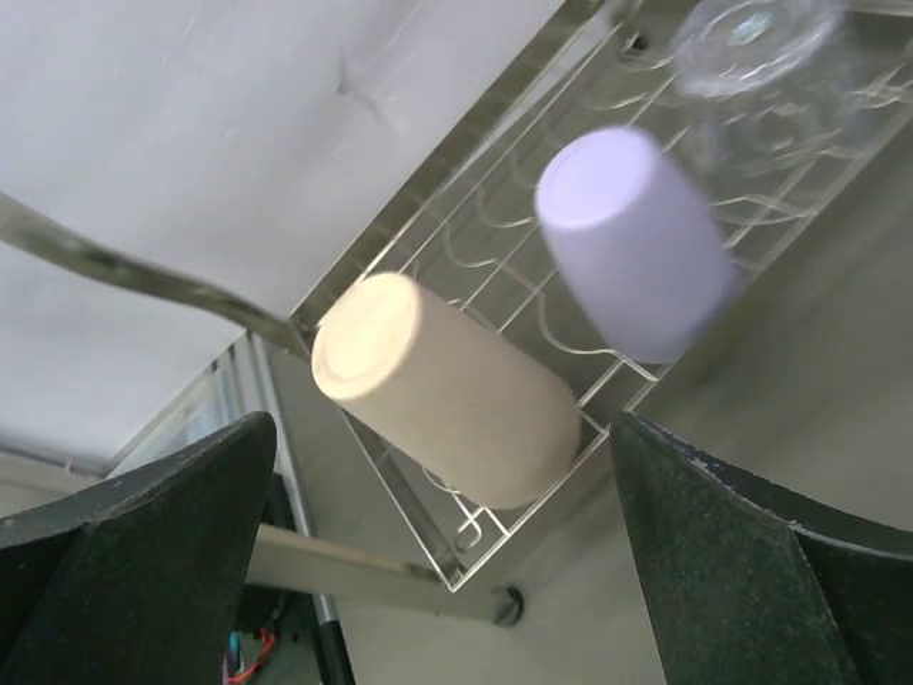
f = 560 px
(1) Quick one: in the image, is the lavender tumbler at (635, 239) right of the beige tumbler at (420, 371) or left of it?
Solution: Right.
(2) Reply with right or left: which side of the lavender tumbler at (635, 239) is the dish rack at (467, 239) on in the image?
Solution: Left.
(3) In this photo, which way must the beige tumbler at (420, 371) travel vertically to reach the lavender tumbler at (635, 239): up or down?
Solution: Up.
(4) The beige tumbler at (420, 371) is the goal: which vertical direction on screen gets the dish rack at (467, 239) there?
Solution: Down.
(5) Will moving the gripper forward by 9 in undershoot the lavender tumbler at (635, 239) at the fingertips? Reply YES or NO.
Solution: NO.
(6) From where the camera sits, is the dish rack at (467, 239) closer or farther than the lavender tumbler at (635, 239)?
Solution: Farther.
